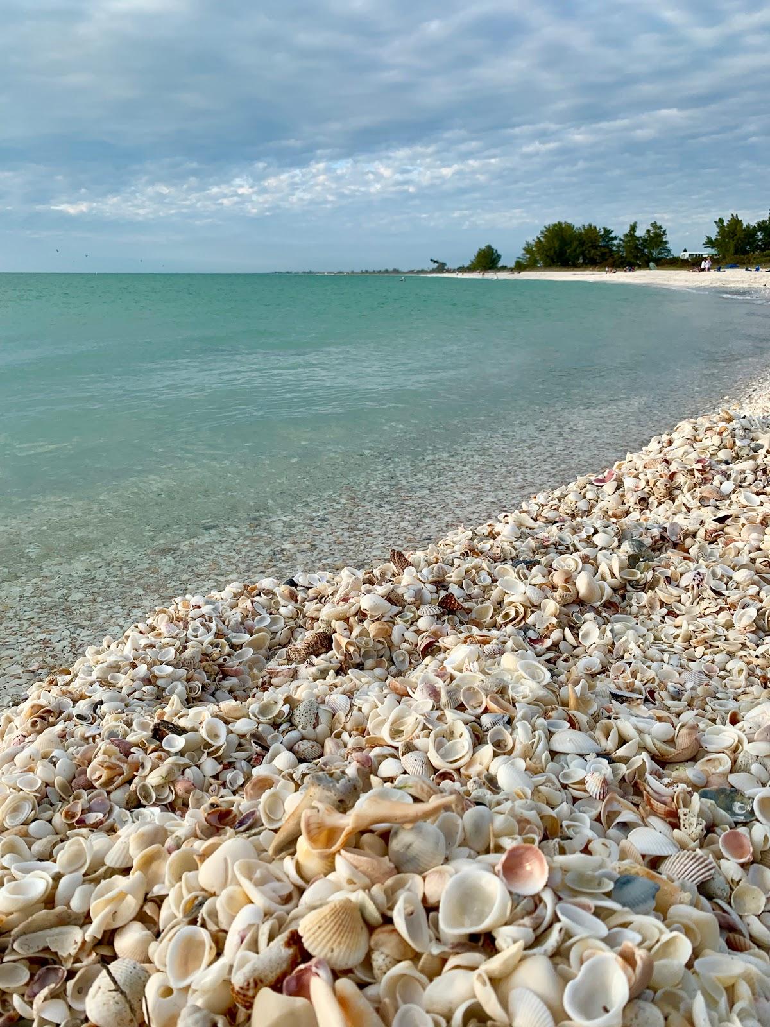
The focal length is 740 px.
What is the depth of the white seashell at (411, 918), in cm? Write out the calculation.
Endpoints: (400, 894), (424, 953)
Actual size ≈ 2.8 cm
Size in the image = √((424 - 400)² + (953 - 894)²) = 64 px
Distance from the camera = focal length · actual size / size in the image = 740 · 2.8 / 64 = 32.4 cm
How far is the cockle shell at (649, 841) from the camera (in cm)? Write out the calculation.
Endpoints: (632, 829), (671, 855)
Actual size ≈ 2.5 cm
Size in the image = √((671 - 632)² + (855 - 829)²) = 47 px
Distance from the camera = focal length · actual size / size in the image = 740 · 2.5 / 47 = 39.4 cm
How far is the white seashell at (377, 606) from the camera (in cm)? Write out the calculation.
Endpoints: (359, 605), (390, 605)
Actual size ≈ 3.2 cm
Size in the image = 390 - 359 = 31 px
Distance from the camera = focal length · actual size / size in the image = 740 · 3.2 / 31 = 76.4 cm
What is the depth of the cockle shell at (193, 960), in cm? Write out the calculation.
Endpoints: (187, 925), (187, 985)
Actual size ≈ 2.8 cm
Size in the image = 985 - 925 = 60 px
Distance from the camera = focal length · actual size / size in the image = 740 · 2.8 / 60 = 34.5 cm
